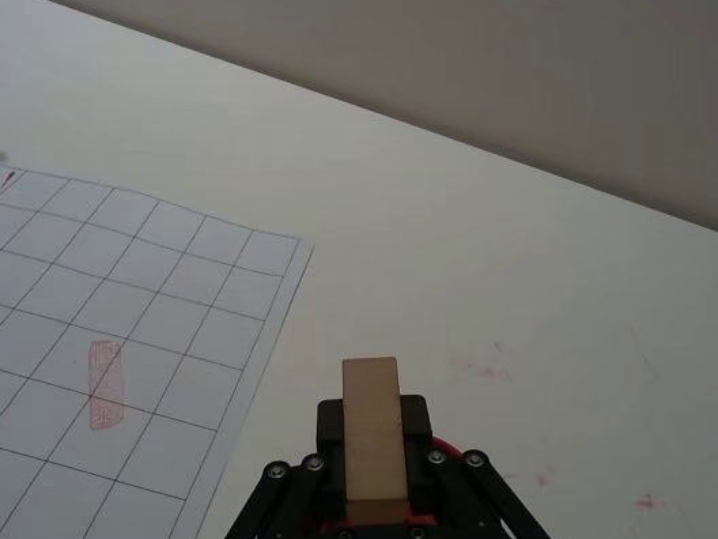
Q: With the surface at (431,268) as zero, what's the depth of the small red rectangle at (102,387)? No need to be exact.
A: about -7cm
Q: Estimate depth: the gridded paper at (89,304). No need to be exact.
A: about 24cm
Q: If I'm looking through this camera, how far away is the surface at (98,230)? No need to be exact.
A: about 27cm
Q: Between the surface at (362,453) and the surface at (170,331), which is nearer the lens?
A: the surface at (362,453)
